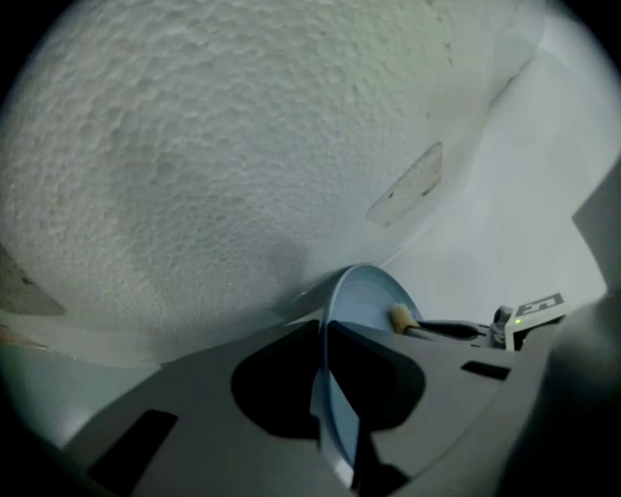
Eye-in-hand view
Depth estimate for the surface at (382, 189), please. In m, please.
It's roughly 0.066 meters from the lens.
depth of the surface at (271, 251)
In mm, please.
The camera is 63 millimeters from the surface at (271, 251).
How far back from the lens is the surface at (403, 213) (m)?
Close to 0.109 meters.
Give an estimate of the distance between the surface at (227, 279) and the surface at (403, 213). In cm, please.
Around 12.7 centimeters.
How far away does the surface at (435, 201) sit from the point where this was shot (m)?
That's 0.137 meters.
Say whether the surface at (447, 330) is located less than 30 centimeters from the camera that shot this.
yes
